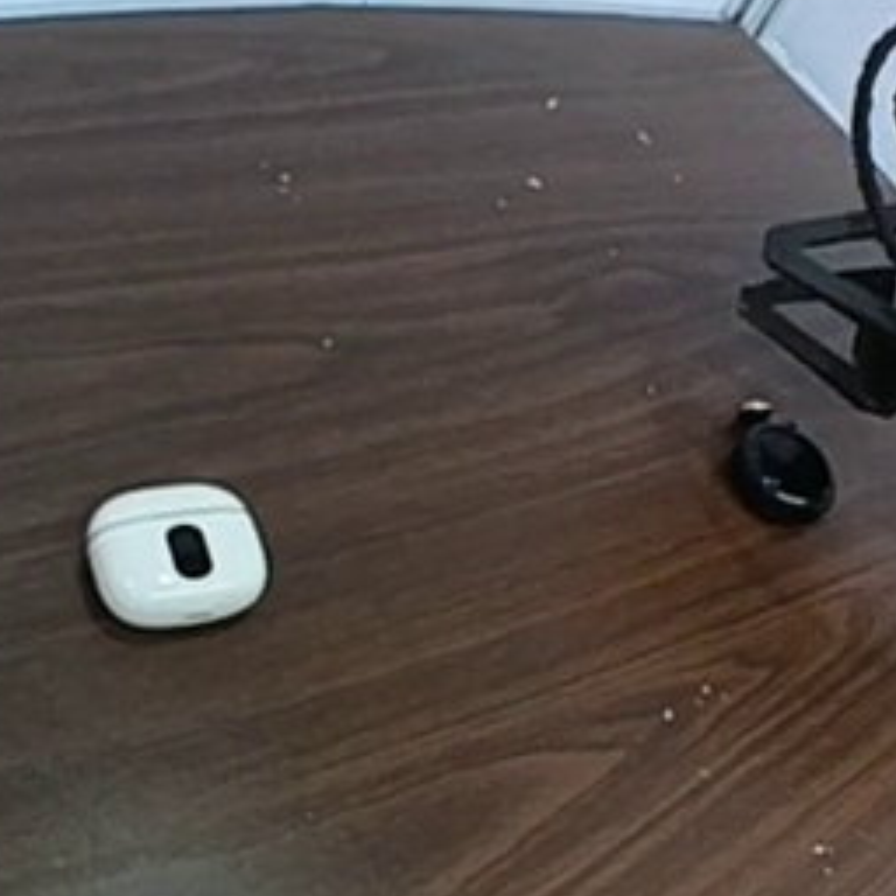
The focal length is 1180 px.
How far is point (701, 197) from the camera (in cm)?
62.8
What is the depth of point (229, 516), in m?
0.365
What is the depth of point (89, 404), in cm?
40.3
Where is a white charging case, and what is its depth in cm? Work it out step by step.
Position in the image: (180, 561)
Endpoints: (93, 569), (259, 542)
Apparent size = √((259 − 93)² + (569 − 542)²) = 168 px
Physical size ≈ 5.2 cm
Distance from the camera = focal length × physical size ÷ apparent size = 1180 × 5.2 ÷ 168 = 36.5 cm
